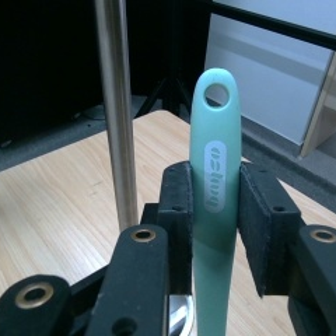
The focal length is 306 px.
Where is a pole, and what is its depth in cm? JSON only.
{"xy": [118, 105], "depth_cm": 20.1}
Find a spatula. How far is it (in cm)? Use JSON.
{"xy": [214, 184], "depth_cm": 10.1}
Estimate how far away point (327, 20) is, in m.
1.254
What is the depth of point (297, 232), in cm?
7.5
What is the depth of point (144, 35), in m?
1.735
